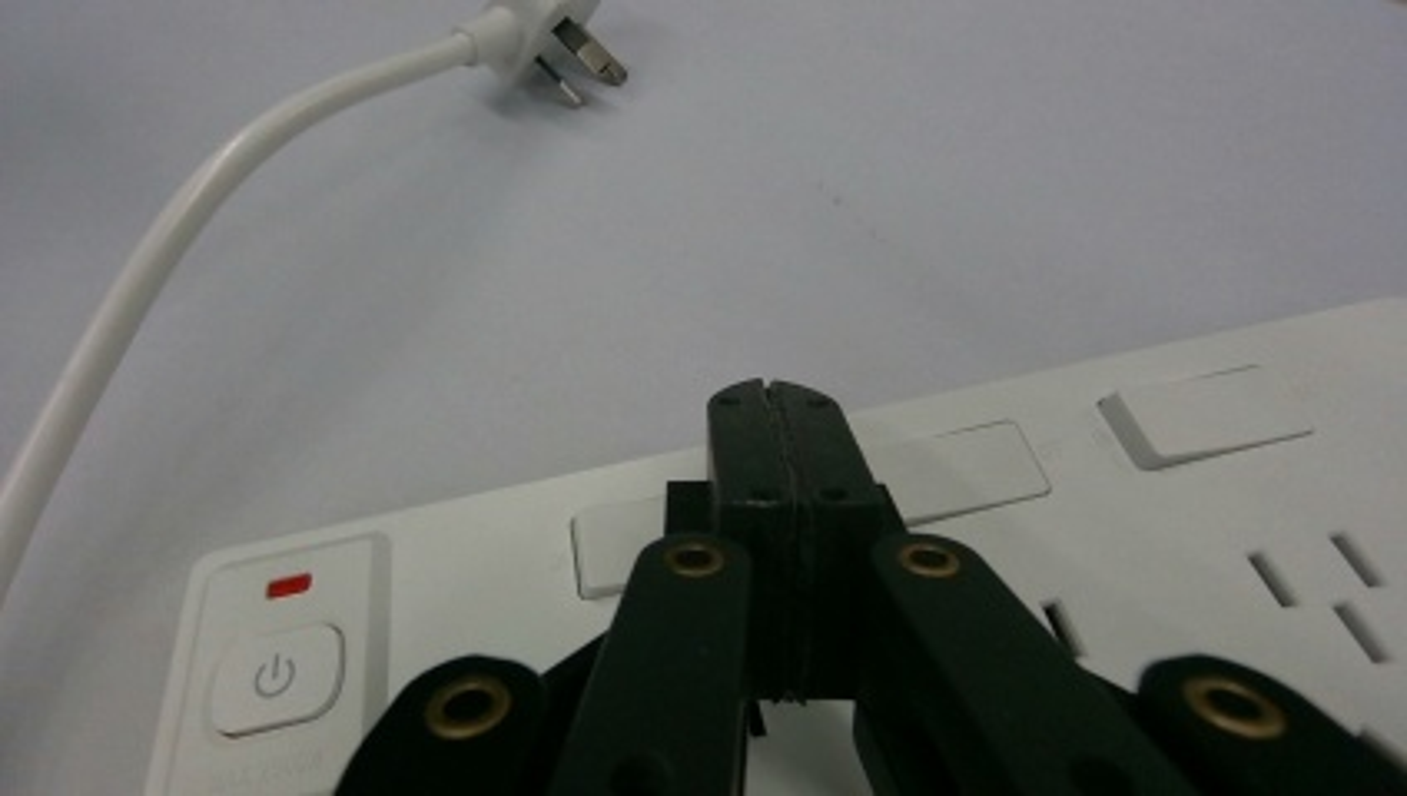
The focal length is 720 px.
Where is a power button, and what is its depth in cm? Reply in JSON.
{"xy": [280, 668], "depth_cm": 10.1}
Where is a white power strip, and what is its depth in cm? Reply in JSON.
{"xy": [1169, 482], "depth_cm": 10.9}
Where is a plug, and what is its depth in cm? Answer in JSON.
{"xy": [519, 51], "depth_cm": 20.1}
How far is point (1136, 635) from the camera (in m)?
0.10
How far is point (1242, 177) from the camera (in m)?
0.18
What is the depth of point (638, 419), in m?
0.15
